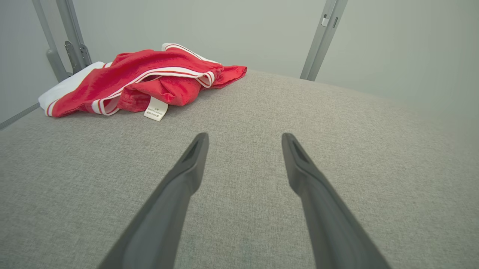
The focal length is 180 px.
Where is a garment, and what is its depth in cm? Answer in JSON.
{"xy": [167, 75], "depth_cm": 25.8}
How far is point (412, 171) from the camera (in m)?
0.24
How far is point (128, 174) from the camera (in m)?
0.19
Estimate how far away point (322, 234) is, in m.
0.06
